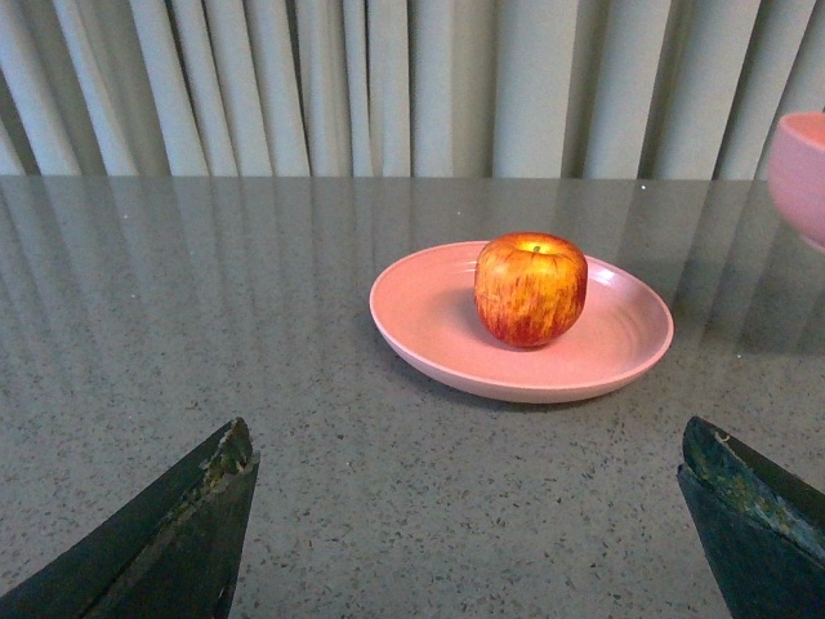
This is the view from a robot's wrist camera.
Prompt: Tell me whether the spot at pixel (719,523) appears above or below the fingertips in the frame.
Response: In the frame, the spot at pixel (719,523) is below the fingertips.

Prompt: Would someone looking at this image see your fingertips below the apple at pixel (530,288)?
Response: Yes.

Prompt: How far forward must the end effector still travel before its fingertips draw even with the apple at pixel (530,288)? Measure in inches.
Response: Something like 7.2 inches.

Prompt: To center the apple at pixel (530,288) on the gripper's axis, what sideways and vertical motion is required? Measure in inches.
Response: Shift 2.3 inches right and 2.5 inches down.

